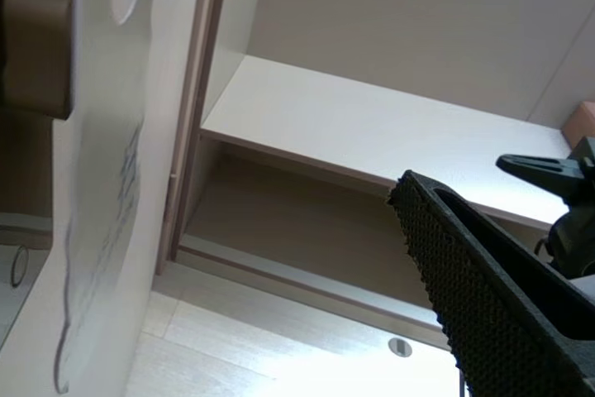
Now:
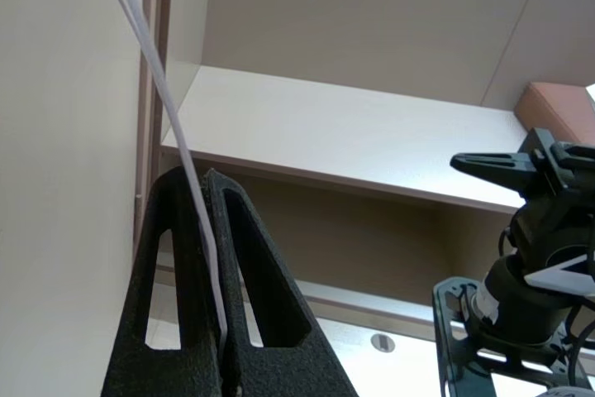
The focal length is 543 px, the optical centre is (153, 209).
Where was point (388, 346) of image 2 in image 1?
[405, 351]
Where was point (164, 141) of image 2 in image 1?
[203, 124]
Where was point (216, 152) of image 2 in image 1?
[254, 140]
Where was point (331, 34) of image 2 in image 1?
[381, 34]
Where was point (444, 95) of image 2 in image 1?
[490, 106]
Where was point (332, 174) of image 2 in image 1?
[368, 173]
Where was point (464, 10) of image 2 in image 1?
[520, 21]
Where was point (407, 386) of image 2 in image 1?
[421, 392]
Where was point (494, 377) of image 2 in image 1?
hidden
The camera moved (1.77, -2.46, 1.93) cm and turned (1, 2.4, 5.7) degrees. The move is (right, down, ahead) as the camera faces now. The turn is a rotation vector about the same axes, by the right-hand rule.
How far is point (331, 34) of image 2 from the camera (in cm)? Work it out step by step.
Same point in image 1: (381, 34)
Lens distortion: small
With the camera's turn undone = (381, 34) rotated by (-1, -2.4, -5.7) degrees = (336, 27)
Disparity in y = 27 - 34 = -7 px, too small to triangulate
Estimated depth ~ 133.5 cm
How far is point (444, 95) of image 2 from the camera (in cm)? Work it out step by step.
Same point in image 1: (490, 106)
Lens distortion: small
With the camera's turn undone = (490, 106) rotated by (-1, -2.4, -5.7) degrees = (447, 87)
Disparity in y = 87 - 95 = -8 px, too small to triangulate
Estimated depth ~ 136.4 cm
